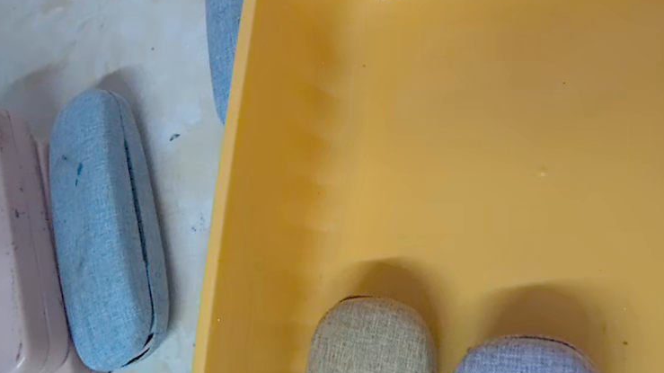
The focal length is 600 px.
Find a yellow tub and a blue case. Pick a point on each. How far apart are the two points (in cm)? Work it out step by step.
Yellow tub: pixel (609, 110), depth: about 26.5 cm
Blue case: pixel (112, 270), depth: about 33.9 cm
Gap in the image plane: about 26.2 cm
Depth gap = 33.9 - 26.5 = 7.4 cm
Straight-line distance = sqrt(gap in the image plane^2 + depth gap^2) = sqrt(26.2^2 + 7.4^2) = 27.2 cm
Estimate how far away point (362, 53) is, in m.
0.319
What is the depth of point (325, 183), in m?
0.308
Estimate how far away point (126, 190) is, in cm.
35.6
